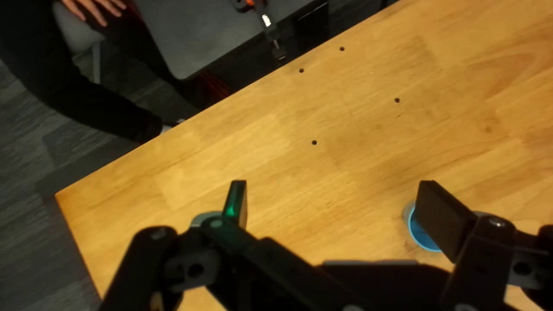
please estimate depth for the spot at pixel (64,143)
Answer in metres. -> It's about 1.454 metres away.
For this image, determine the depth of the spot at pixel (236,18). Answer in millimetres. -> Around 514 millimetres.
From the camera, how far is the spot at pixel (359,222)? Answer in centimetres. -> The spot at pixel (359,222) sits about 54.6 centimetres away.
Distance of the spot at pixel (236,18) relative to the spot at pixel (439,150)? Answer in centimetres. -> Looks like 39.5 centimetres.
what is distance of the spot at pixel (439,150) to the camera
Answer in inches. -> 20.7 inches or so.
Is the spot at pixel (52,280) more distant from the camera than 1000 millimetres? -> Yes.
